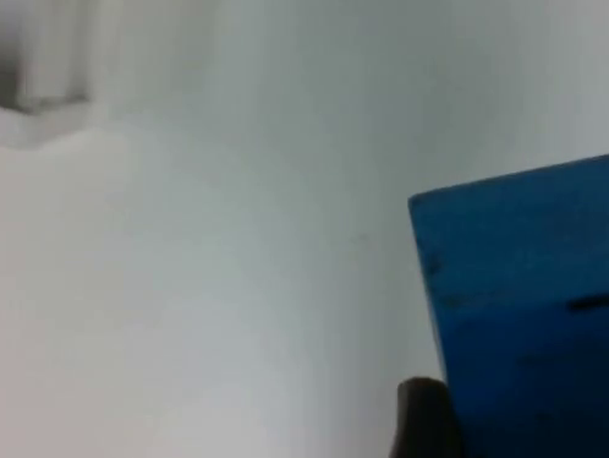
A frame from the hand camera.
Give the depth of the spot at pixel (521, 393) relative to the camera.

9.5 cm

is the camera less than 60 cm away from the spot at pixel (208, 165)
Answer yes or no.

Yes

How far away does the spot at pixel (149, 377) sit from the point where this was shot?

32.3 cm

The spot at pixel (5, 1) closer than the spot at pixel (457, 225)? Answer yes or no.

No

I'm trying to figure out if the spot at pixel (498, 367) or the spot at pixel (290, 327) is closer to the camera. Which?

The spot at pixel (498, 367)

